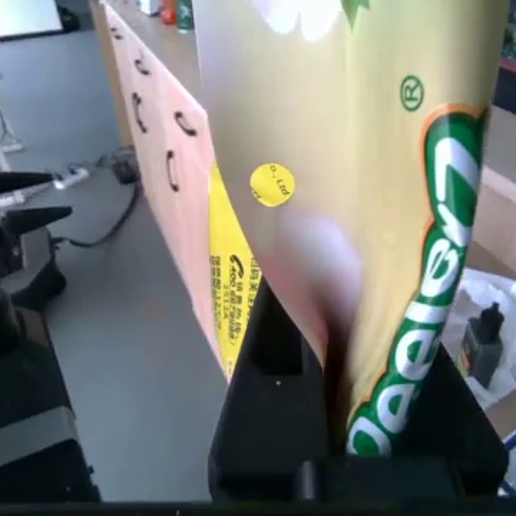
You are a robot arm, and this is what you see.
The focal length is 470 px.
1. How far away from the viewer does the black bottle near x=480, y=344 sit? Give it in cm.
62.7 cm
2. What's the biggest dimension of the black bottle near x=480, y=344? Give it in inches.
4.3 in
